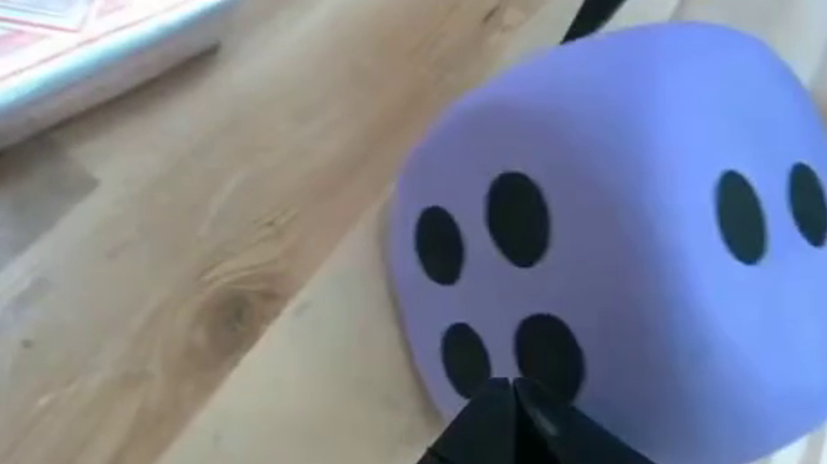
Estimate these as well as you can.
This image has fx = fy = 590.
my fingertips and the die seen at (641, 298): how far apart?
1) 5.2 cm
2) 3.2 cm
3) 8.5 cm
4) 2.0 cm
2)
